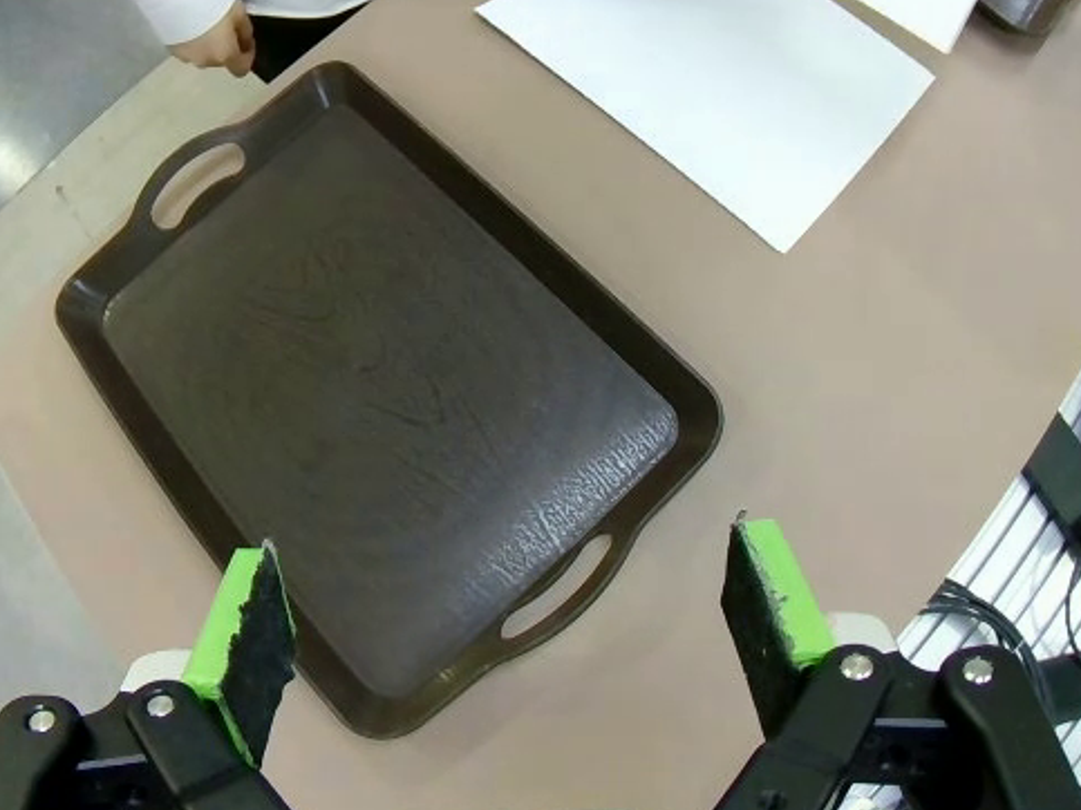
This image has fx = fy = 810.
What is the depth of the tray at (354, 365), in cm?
51.5
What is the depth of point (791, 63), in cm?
56.1
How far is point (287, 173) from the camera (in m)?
0.582
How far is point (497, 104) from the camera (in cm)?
58.2
